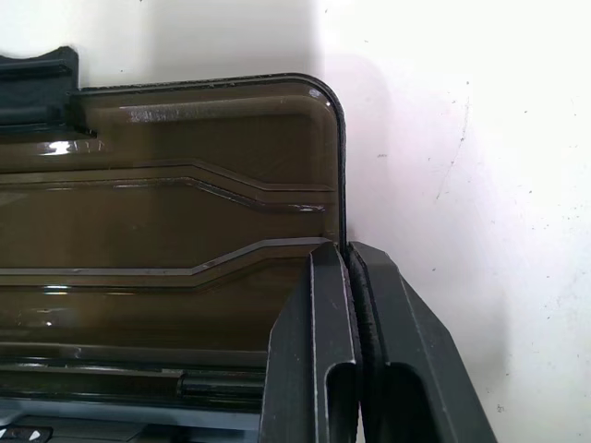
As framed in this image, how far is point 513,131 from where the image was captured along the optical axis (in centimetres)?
10.7

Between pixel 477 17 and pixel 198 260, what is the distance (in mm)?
110

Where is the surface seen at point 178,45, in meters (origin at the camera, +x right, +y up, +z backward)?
(-0.036, 0.056, -0.115)

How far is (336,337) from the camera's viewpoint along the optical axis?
2.43 inches

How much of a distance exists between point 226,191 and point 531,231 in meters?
0.089

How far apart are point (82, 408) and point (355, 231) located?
0.093m

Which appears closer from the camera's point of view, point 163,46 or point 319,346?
point 319,346

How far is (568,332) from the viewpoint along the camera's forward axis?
10.3 centimetres

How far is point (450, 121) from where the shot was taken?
4.28 inches

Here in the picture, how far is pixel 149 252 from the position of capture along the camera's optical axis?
0.355 ft

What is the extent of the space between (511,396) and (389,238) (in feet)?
0.187

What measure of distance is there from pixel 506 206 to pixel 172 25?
118mm

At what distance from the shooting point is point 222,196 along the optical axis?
10.3 cm

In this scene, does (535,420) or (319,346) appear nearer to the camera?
(319,346)

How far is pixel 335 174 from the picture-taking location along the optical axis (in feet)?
0.329

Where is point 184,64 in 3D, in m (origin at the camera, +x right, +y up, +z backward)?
(-0.034, 0.050, -0.114)

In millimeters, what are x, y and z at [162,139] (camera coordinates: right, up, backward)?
(-37, 24, -106)

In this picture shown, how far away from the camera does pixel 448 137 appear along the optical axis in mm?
109

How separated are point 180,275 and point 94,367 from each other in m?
0.038

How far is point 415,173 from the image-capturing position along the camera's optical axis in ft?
0.358

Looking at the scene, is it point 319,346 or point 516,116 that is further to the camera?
point 516,116
